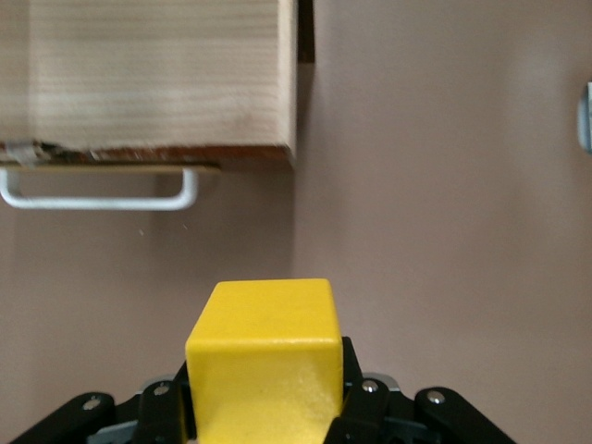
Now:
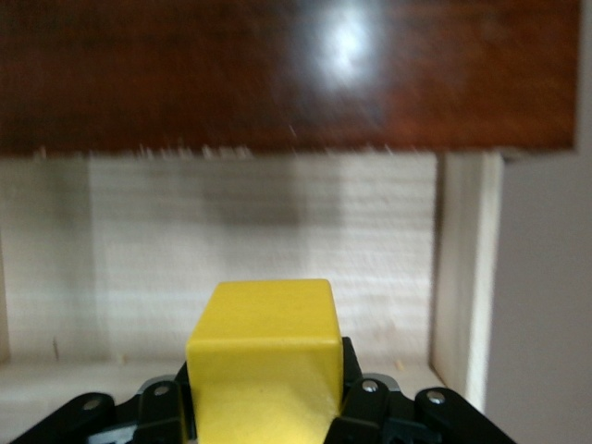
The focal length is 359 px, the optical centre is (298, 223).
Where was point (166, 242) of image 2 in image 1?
[83, 57]
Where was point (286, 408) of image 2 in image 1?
moved
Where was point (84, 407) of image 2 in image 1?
on the gripper
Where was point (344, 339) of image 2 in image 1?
on the gripper
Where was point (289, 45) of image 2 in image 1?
out of view
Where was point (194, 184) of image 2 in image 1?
[106, 13]
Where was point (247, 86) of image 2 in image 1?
out of view
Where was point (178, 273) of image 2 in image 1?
[91, 79]
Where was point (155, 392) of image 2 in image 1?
on the gripper
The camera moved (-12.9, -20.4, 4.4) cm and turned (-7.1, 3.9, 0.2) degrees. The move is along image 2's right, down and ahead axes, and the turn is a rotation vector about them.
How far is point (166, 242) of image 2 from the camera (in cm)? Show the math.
In image 1: (83, 57)
Lens distortion: small
Without the rotation = (83, 57) rotated by (7.1, -3.9, -0.2) degrees = (30, -9)
Parallax in y = -9 − 242 = -251 px
Pixels from centre = -9 − 223 = -232 px
Depth = (focal length × move down − pixels from centre × move ahead) ÷ parallax = (359 × (-20.4) − (-232) × 4.4) ÷ (-251) = (-7323.6 − (-1020.8)) ÷ (-251) = -6302.8 ÷ (-251) = 25.1 cm
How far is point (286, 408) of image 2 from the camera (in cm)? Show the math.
In image 1: it moved, so can't triangulate
Estimated depth ≈ 11.9 cm
